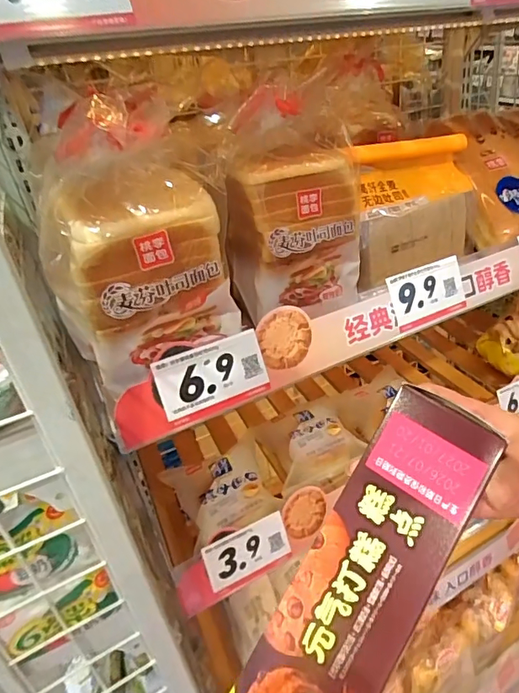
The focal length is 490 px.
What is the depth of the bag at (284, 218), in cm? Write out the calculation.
Opposite edges: (284, 84), (288, 307)
Real span ≈ 22.4 cm
Apparent span = sqrt((288 - 284)^2 + (307 - 84)^2) = 223 px
Depth = focal length * real span / apparent span = 490 * 22.4 / 223 = 49.2 cm
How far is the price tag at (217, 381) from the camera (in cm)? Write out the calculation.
Opposite edges: (156, 394), (262, 356)
Real span ≈ 9.9 cm
Apparent span = sqrt((262 - 156)^2 + (394 - 356)^2) = 113 px
Depth = focal length * real span / apparent span = 490 * 9.9 / 113 = 42.9 cm
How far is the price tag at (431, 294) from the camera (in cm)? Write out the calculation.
Opposite edges: (391, 306), (462, 282)
Real span ≈ 8.2 cm
Apparent span = sqrt((462 - 391)^2 + (306 - 282)^2) = 75 px
Depth = focal length * real span / apparent span = 490 * 8.2 / 75 = 53.6 cm
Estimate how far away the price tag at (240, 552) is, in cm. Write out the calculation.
Opposite edges: (206, 575), (287, 534)
Real span ≈ 10.2 cm
Apparent span = sqrt((287 - 206)^2 + (575 - 534)^2) = 91 px
Depth = focal length * real span / apparent span = 490 * 10.2 / 91 = 54.9 cm
